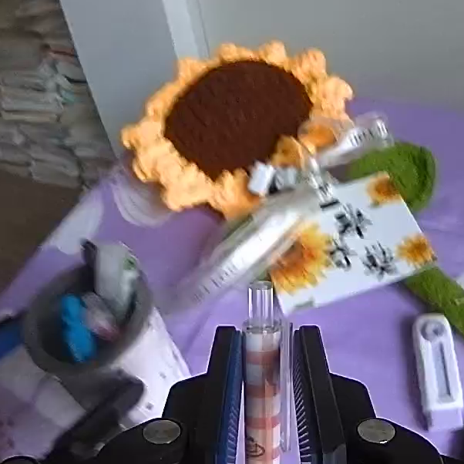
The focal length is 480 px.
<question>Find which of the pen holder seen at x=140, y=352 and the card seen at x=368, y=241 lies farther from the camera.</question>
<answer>The card.</answer>
